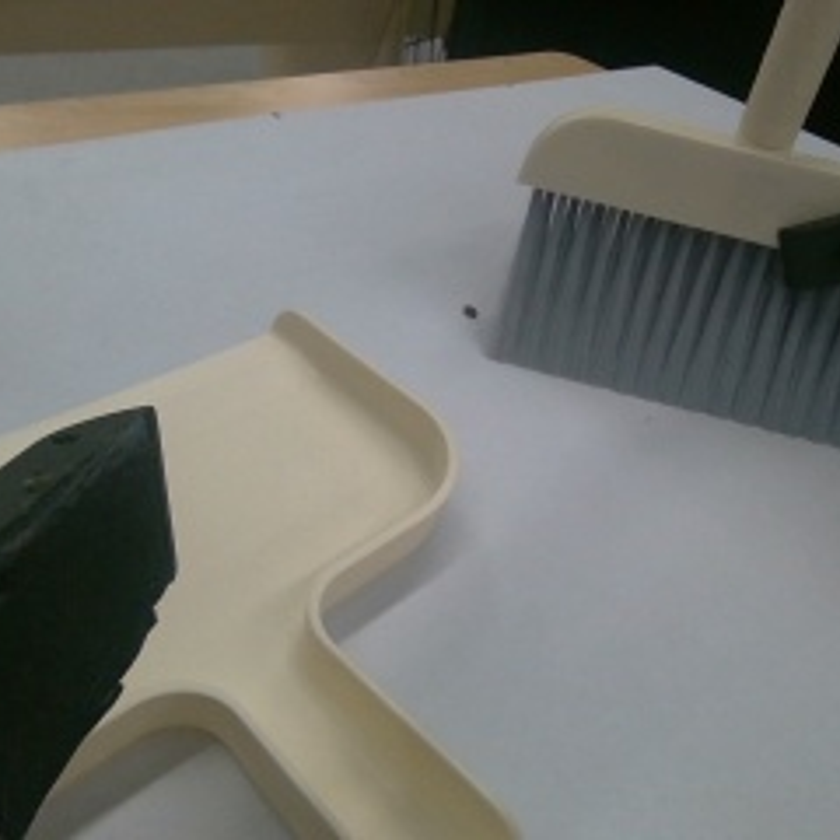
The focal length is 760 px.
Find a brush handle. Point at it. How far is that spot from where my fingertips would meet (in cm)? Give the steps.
Where the fingertips would meet: at (530, 433), depth ~ 11.2 cm
Brush handle: at (768, 131), depth ~ 25.6 cm
Ahead = object depth - fingertip depth = 25.6 - 11.2 = 14.4 cm
Right of the fingertips ~ 9.4 cm
Down from the fingertips ~ -10.0 cm
Distance = sqrt(ahead**2 + right**2 + down**2) = sqrt(14.4**2 + 9.4**2 + (-10.0)**2) = 19.9 cm
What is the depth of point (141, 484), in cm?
8.2
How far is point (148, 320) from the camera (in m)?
0.27
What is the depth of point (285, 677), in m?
0.17
